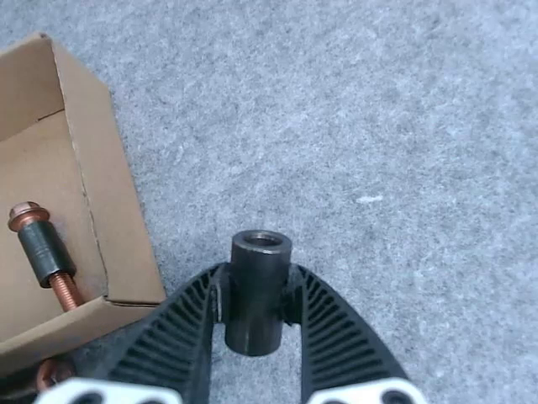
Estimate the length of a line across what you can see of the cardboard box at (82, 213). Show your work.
Actual size ≈ 15.1 cm
Opposite edges: (82, 66), (82, 343)
Size in pixels = 343 − 66 = 277 px
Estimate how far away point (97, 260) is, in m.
0.212
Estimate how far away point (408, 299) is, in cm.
17.6
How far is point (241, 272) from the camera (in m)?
0.118
